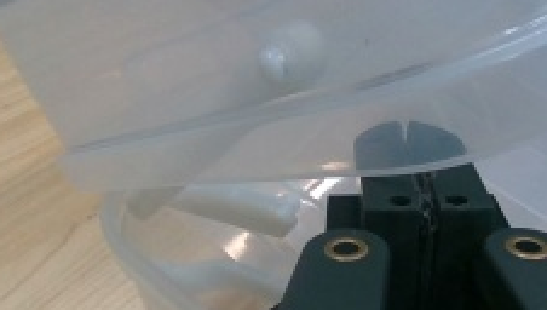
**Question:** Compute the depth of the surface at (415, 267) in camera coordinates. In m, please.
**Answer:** 0.085

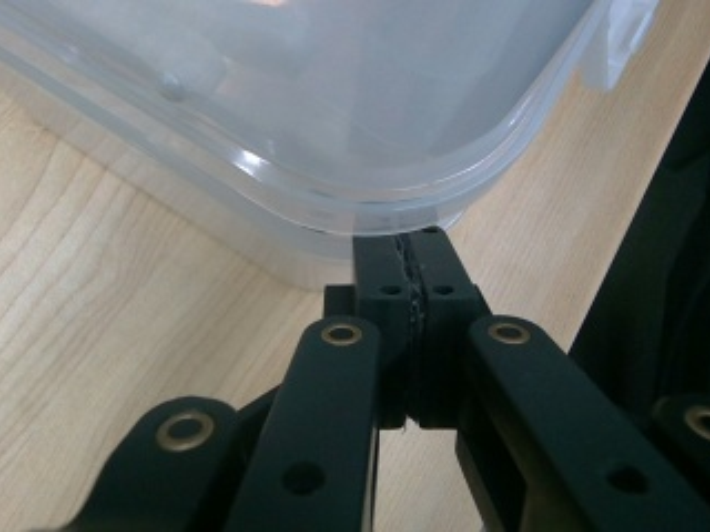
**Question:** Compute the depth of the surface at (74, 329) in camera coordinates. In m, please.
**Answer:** 0.192

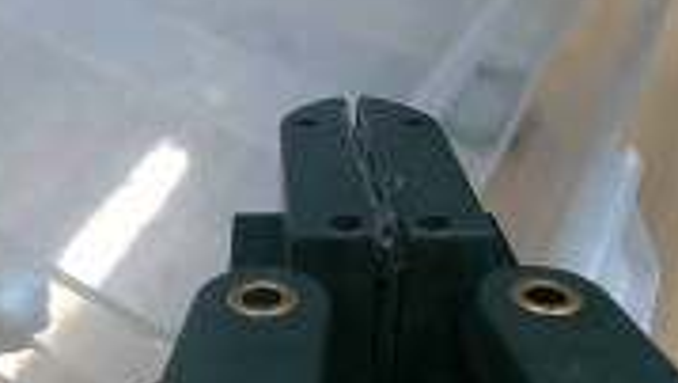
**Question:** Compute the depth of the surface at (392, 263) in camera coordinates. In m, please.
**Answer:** 0.088

